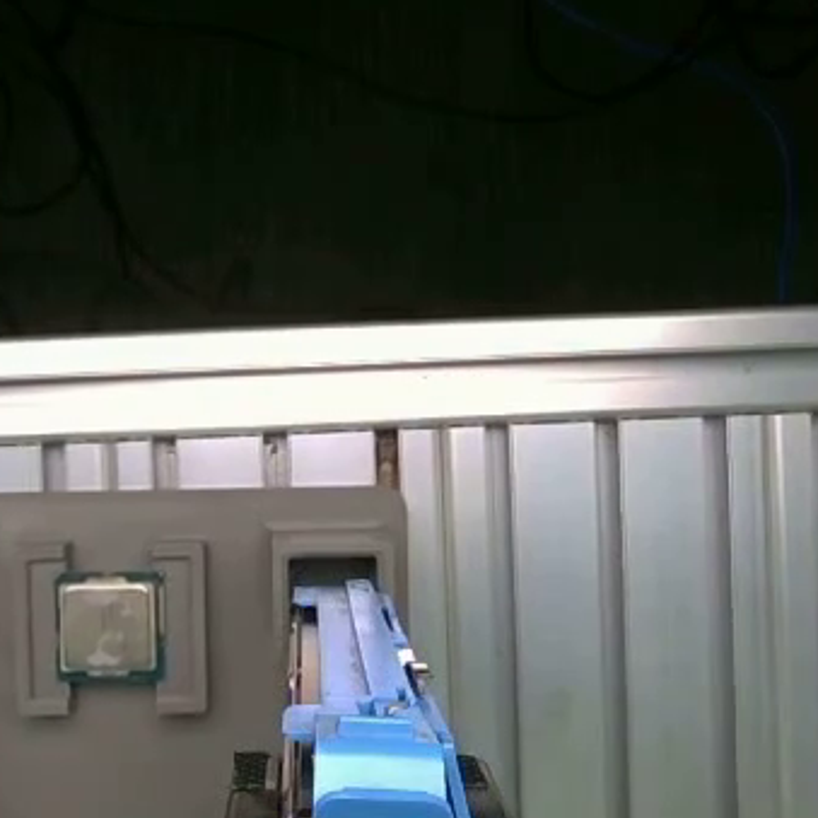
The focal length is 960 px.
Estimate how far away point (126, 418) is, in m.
0.345
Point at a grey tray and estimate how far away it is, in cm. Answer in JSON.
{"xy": [240, 524], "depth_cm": 33.7}
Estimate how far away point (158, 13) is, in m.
1.181
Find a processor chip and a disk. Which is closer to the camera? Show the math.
Processor chip: at (107, 626), depth ≈ 32.5 cm
Disk: at (355, 657), depth ≈ 19.6 cm
Compare the depths: 19.6 < 32.5
Closer: disk
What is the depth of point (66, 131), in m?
1.183
